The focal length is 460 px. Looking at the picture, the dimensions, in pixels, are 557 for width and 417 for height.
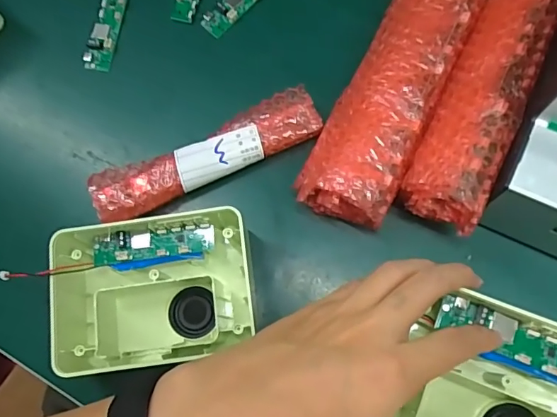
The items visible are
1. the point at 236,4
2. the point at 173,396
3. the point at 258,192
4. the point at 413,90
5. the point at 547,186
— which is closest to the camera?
the point at 173,396

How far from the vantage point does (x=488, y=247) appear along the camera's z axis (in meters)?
0.385

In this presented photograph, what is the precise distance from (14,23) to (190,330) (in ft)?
1.101

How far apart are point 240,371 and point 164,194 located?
186 mm

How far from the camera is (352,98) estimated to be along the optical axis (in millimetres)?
365

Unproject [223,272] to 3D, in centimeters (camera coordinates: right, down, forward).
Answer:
(-4.5, 5.2, 37.3)

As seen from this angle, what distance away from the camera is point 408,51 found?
35.1 cm

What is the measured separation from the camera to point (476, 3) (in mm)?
355

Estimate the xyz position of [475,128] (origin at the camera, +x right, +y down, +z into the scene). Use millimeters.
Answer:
(132, -53, 311)

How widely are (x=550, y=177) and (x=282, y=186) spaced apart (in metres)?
0.194

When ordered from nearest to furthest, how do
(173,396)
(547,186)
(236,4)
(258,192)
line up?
(173,396) → (547,186) → (258,192) → (236,4)

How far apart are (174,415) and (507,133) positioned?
0.273m

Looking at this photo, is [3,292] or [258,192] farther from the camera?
[3,292]

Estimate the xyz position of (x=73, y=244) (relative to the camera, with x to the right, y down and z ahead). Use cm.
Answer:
(-15.4, 2.7, 35.0)

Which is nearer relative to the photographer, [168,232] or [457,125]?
[457,125]

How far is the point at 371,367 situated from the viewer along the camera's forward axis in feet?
0.699

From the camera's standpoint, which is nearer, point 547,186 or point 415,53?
point 547,186

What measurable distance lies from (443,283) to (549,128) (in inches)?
5.35

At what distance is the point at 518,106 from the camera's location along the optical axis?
32.0 cm

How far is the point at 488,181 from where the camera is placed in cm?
31.0

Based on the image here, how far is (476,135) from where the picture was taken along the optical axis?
30.9cm

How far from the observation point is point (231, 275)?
1.230 ft

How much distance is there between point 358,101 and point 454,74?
74 mm
